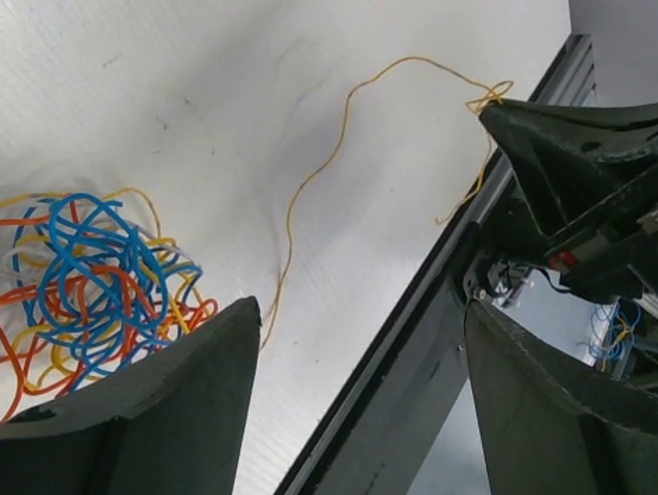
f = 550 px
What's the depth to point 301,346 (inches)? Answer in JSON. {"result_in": 14.2}
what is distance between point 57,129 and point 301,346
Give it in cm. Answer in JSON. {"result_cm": 19.8}
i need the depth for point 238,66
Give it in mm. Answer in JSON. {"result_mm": 285}
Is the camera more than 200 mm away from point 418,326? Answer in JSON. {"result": true}
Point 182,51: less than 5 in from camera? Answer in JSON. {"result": false}
